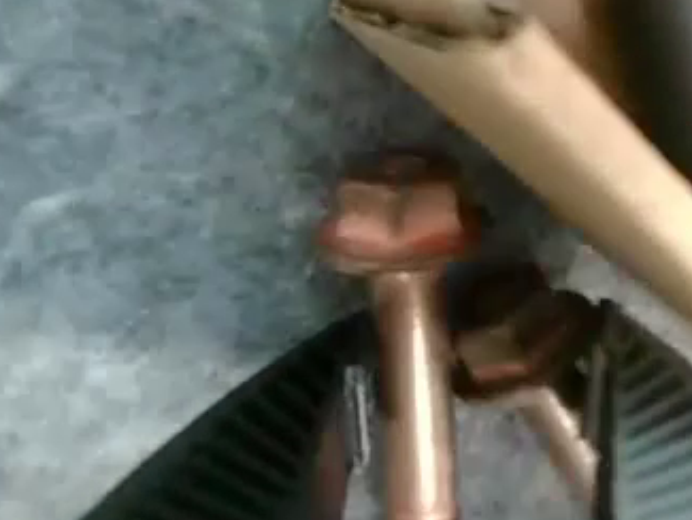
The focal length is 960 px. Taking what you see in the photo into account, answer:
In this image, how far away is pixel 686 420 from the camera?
10.1 centimetres

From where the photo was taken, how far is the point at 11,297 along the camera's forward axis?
0.121 metres

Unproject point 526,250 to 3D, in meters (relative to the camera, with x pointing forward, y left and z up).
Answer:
(0.134, -0.026, 0.001)

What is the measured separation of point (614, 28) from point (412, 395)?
0.054 m

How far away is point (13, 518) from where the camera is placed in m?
0.130

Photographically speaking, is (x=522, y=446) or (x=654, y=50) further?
(x=522, y=446)

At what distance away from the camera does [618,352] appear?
4.45 inches

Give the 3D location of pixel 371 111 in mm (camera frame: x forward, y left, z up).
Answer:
(122, -3, 19)

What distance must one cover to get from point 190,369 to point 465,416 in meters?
0.039

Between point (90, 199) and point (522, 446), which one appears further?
point (522, 446)

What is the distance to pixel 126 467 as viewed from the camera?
0.131 meters

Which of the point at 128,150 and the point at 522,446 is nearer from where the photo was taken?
the point at 128,150

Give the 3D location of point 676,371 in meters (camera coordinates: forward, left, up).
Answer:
(0.109, -0.038, -0.013)

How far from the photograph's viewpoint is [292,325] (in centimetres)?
12.9

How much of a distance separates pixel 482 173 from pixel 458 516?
0.047 m

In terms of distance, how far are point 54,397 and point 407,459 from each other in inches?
1.76

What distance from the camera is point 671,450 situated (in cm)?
9.6

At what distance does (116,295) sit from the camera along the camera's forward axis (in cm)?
12.3

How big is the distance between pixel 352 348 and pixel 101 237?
0.109 feet

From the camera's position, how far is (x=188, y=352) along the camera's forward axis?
0.127 metres

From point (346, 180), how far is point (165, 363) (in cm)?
3.3
